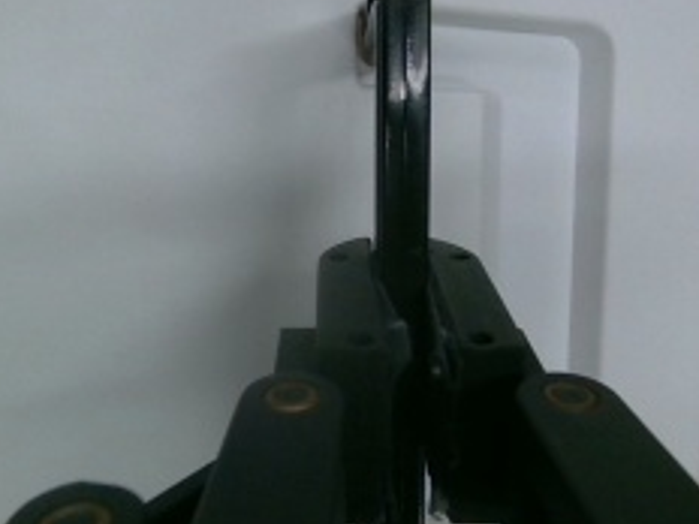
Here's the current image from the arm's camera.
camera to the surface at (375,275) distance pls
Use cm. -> The depth is 10.2 centimetres.
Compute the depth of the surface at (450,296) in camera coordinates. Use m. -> It's 0.092 metres away.
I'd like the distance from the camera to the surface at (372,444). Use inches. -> I'd estimate 3.2 inches.
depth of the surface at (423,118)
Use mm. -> 93 millimetres or so.
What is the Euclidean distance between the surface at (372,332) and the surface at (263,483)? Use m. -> Somewhere around 0.028 metres.
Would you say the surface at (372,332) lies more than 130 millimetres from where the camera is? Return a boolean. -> False
